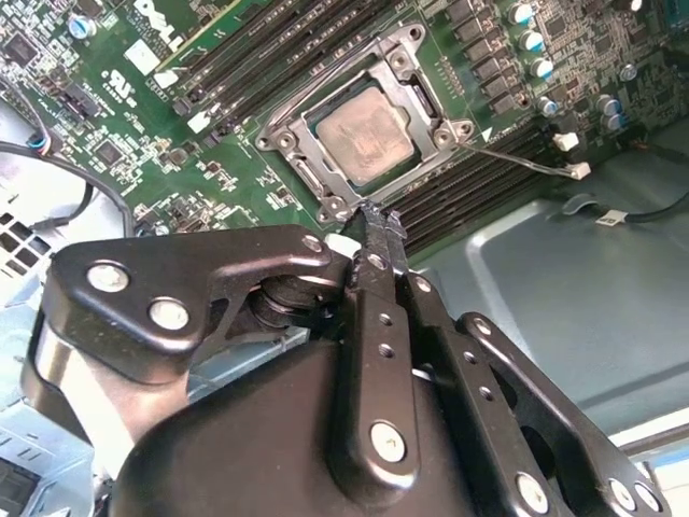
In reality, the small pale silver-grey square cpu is 4.2 centimeters wide.
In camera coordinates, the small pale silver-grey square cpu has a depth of 22.3 centimeters.
